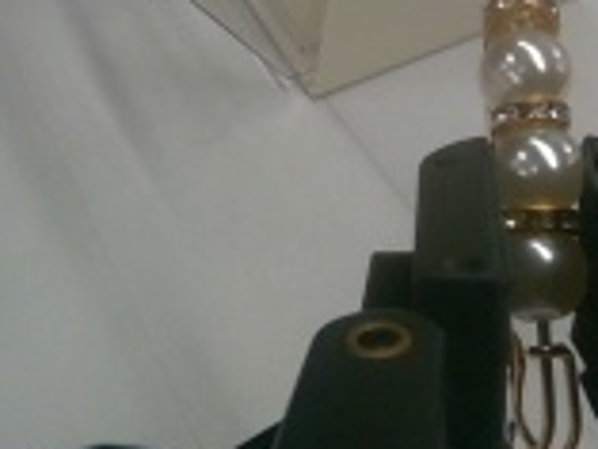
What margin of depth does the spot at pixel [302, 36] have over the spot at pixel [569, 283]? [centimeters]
Looks like 22.2 cm.
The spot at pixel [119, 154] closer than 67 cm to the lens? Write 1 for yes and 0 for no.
1
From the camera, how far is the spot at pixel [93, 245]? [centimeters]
28.4 cm from the camera.
